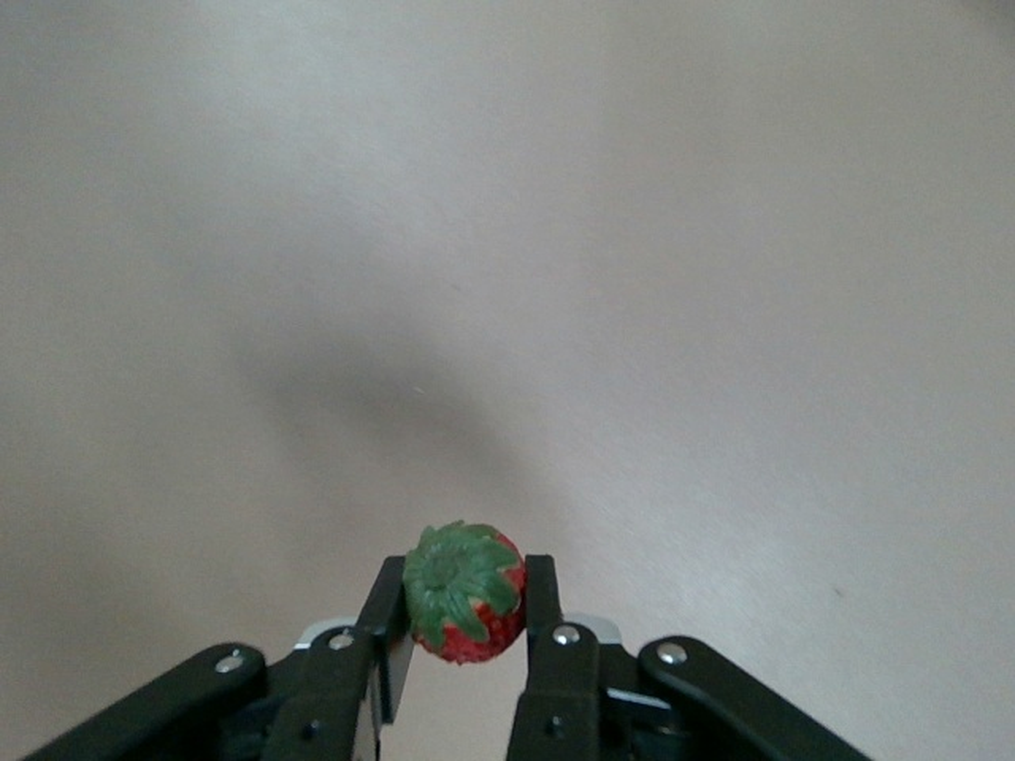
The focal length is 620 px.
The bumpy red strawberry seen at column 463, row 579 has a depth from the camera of 14 centimeters.
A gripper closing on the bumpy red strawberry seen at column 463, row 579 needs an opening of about 3 centimeters.
